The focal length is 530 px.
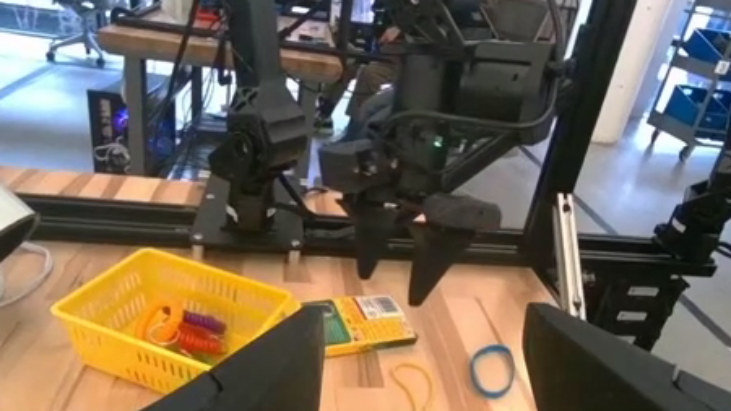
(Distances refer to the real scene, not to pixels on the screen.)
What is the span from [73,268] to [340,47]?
1553 mm

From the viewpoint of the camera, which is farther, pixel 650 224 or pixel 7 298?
pixel 650 224

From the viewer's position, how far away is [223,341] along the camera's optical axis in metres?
0.46

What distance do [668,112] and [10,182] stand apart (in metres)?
4.39

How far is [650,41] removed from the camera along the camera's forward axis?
3.75m

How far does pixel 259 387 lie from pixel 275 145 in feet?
1.61

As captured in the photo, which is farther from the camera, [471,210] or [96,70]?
[96,70]

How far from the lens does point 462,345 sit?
51.3 cm

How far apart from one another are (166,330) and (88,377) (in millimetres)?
68

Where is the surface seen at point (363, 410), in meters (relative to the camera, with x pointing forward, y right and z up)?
(0.419, -0.002, -0.166)

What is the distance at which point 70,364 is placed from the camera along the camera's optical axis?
42.3 cm

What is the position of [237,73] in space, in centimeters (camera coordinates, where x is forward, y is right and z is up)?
(55.6, -13.1, 13.5)

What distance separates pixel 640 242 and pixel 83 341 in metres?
0.70

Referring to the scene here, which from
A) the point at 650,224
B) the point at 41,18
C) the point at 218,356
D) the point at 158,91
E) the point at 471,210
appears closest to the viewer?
the point at 471,210

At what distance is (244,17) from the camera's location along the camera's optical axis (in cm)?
52.9

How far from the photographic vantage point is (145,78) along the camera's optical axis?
74.58 inches

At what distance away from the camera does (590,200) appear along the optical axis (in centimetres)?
303.9

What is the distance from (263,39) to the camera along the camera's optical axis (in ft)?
1.78

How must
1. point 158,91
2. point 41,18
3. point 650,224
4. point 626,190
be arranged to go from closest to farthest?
point 158,91
point 650,224
point 626,190
point 41,18

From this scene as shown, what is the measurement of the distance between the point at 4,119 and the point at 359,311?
3301mm

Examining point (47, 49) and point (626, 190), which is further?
point (47, 49)

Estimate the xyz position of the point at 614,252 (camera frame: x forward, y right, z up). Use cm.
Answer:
(69.9, 33.9, -6.4)

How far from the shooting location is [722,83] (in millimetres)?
3760
